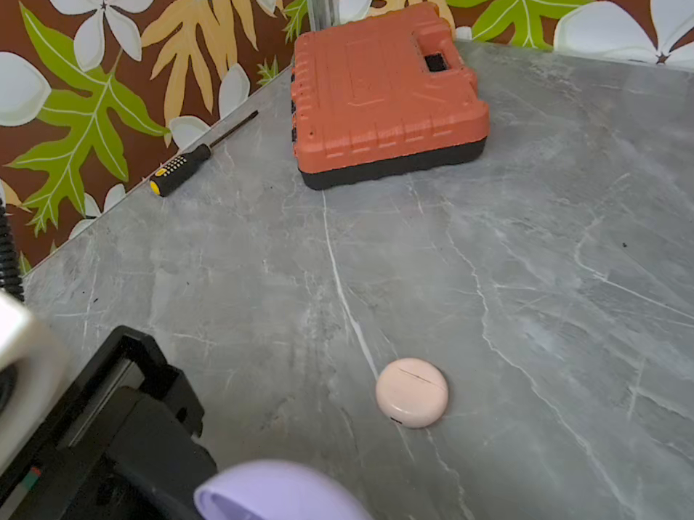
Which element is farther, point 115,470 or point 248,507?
point 115,470

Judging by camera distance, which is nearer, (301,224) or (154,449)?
(154,449)

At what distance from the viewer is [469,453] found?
1.161ft

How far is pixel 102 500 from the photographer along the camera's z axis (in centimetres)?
12.3

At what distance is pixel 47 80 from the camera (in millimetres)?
532

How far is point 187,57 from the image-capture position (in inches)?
27.15

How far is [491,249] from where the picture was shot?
0.476m

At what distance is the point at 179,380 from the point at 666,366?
35.3 centimetres

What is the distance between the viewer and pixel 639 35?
0.663 meters

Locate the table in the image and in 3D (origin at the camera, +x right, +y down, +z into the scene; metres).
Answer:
[674,310], at (0.229, 0.036, 0.420)

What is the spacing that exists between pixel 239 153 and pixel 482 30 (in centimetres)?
38.1

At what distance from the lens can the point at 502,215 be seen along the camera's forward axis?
1.649 ft

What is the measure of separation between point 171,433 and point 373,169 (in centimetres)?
44.4

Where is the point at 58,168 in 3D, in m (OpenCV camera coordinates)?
(-0.374, -0.114, 0.577)

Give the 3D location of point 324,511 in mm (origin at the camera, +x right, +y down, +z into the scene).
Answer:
(-5, 48, 100)

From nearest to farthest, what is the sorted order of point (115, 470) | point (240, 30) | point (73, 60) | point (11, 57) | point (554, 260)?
point (115, 470) → point (554, 260) → point (11, 57) → point (73, 60) → point (240, 30)

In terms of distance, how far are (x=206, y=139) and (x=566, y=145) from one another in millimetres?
422

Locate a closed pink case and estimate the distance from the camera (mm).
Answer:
(412, 391), 366 mm

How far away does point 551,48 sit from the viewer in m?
0.724
